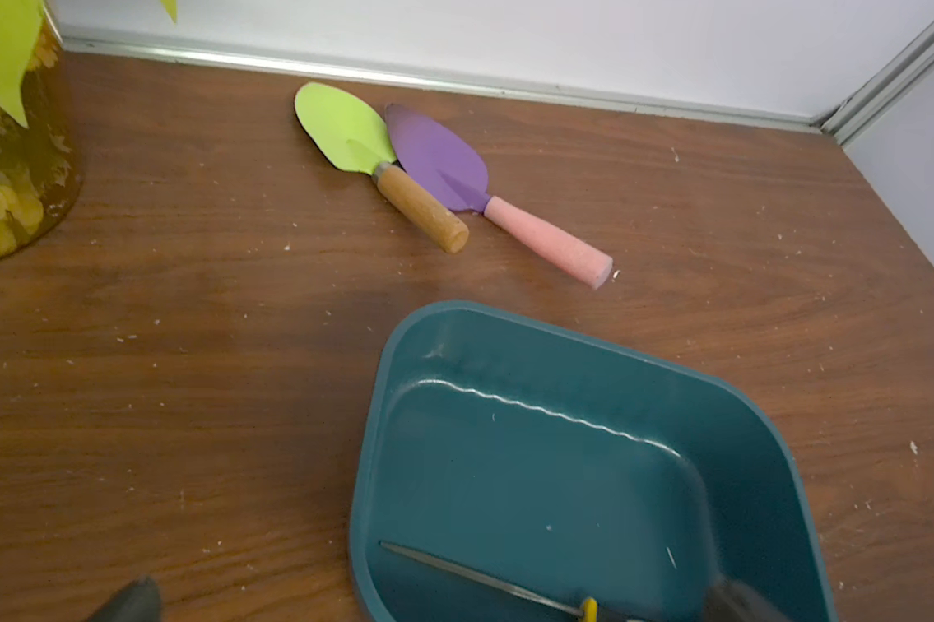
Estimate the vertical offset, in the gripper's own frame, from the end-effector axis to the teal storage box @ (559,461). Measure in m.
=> down: 0.16 meters
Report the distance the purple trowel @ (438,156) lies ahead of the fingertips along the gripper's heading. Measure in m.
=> about 0.38 meters
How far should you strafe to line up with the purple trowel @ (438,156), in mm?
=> right: 11 millimeters
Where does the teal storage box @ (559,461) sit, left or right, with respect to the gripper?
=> right
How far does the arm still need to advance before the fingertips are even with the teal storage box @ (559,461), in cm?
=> about 19 centimeters
